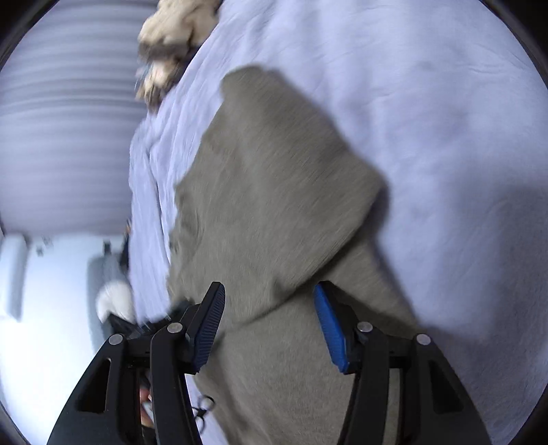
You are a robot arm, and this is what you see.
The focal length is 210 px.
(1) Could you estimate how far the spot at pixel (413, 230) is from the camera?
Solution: 7.9cm, roughly.
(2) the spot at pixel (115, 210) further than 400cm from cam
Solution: no
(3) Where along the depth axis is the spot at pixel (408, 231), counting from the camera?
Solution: That's 8.1cm.
